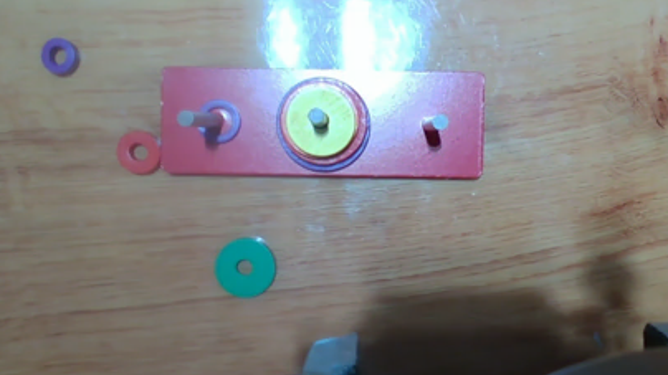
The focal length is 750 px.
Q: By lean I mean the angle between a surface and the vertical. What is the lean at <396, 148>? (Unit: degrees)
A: 88
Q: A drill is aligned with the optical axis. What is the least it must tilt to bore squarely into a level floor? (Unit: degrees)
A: 4
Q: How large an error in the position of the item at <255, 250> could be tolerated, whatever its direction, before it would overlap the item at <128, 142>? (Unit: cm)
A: 5.9
